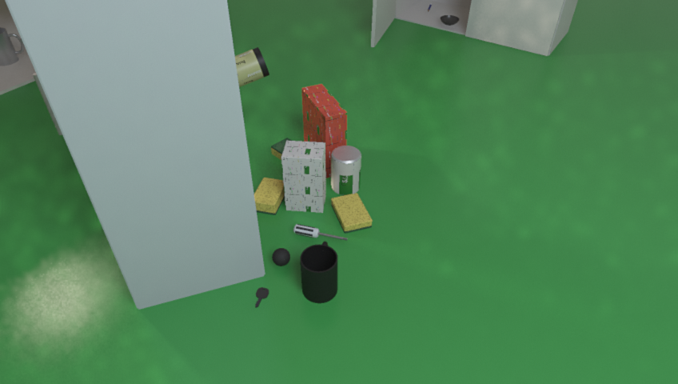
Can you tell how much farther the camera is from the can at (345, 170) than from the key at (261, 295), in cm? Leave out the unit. 19.0
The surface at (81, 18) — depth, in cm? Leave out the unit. 62.4
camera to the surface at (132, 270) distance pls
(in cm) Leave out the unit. 90.9
